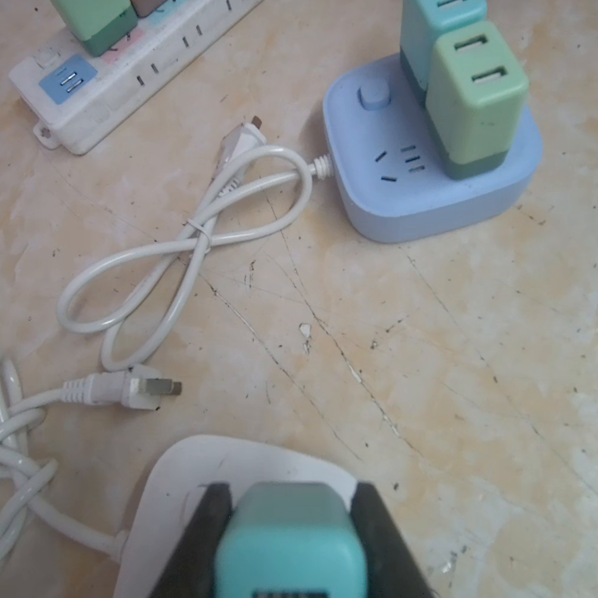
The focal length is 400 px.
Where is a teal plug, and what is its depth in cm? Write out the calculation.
Location: (289, 557)
Opposite edges: (214, 561), (365, 561)
Apparent size = 365 - 214 = 151 px
Real size ~ 2.6 cm
Distance from the camera = focal length * real size / apparent size = 400 * 2.6 / 151 = 6.9 cm
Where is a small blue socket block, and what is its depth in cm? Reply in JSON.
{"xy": [444, 3], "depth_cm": 17.3}
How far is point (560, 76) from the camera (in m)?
0.238
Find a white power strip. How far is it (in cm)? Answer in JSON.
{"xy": [173, 36], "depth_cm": 27.9}
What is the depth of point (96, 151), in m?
0.287
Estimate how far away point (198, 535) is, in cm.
7.6
